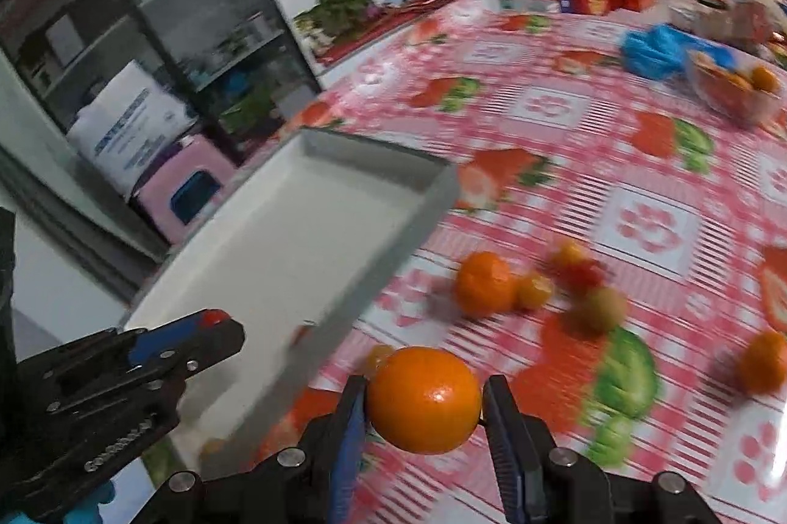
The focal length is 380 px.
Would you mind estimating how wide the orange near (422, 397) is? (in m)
0.033 meters

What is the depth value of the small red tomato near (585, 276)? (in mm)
209 millimeters

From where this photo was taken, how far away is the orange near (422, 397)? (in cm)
9.9 centimeters

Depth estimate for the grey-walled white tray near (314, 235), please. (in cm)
31.4 centimeters

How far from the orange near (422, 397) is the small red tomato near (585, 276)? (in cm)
15.1 centimeters

